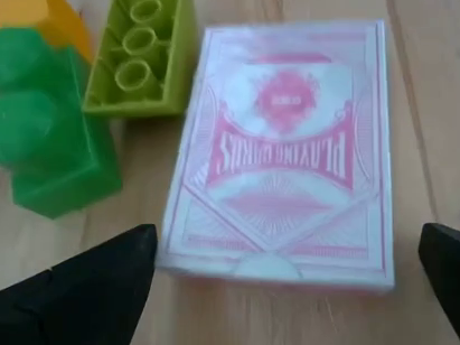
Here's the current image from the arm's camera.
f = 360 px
False or true: from the camera, it is false that the green brick at pixel (x=47, y=141) is left of the pink-backed card pack?

false

Suppose someone pokes the green brick at pixel (x=47, y=141) so it slides left in the picture; does it go toward the centre or away from the centre of the frame?

away from the centre

Working up from the photo's lower edge, would the green brick at pixel (x=47, y=141) be met sooner than the pink-backed card pack?

no

If you index the photo as a matrix with rows counted from the top, does the green brick at pixel (x=47, y=141) sit in a later row than the pink-backed card pack?

no

